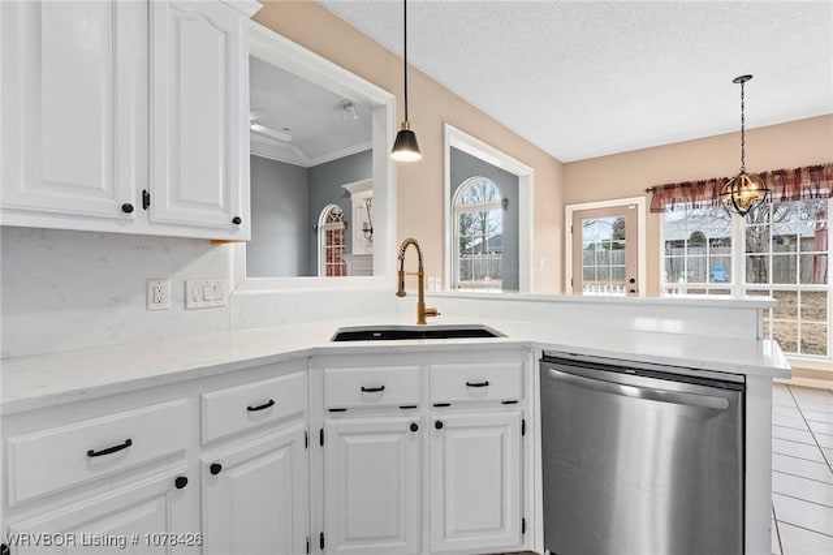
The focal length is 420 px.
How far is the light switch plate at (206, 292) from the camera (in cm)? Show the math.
Opposite edges: (185, 293), (227, 293)
Physical span ≈ 18.1 cm
Apparent span = 227 - 185 = 42 px
Depth = focal length · physical span / apparent span = 420 · 18.1 / 42 = 181.0 cm
